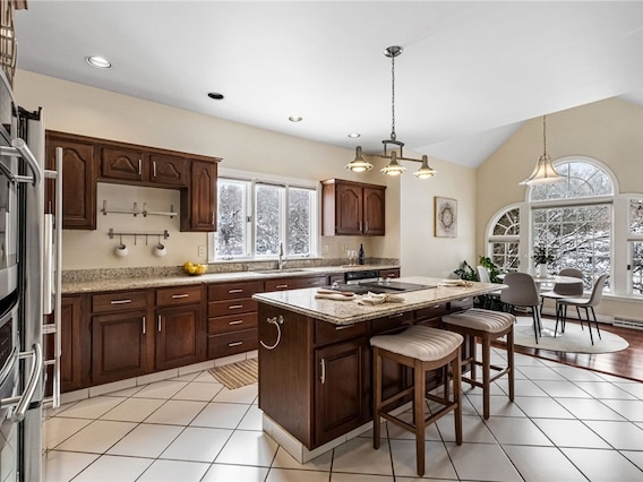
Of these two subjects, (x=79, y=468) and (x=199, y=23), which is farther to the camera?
(x=199, y=23)

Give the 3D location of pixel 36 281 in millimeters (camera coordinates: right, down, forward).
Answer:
(-1091, 154, 1318)

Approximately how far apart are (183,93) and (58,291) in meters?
2.39

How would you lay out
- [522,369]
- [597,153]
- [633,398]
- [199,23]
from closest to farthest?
[199,23]
[633,398]
[522,369]
[597,153]

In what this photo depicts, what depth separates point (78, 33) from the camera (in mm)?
2442

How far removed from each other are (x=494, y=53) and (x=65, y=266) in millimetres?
4132

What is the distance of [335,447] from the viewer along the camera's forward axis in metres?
2.14

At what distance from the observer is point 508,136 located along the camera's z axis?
642 cm

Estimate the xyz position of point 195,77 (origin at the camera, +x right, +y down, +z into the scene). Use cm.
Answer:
(-114, -148, 308)

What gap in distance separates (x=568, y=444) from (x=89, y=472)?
2.91 meters

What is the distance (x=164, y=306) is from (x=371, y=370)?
2.01m

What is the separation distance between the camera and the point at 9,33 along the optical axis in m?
1.25

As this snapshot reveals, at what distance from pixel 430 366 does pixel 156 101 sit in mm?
3670

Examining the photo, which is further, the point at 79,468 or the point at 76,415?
the point at 76,415

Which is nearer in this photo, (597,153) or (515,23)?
(515,23)

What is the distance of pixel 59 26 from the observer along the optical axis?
2.37 metres

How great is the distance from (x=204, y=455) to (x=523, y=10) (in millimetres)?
3446

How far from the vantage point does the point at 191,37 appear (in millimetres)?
2475

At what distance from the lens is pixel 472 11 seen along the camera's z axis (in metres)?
2.18

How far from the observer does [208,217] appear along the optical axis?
149 inches

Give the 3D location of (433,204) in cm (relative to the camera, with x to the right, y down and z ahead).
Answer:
(197, -65, 594)

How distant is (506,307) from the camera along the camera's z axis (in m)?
5.70

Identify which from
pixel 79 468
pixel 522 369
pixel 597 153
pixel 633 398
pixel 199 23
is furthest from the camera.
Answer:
pixel 597 153
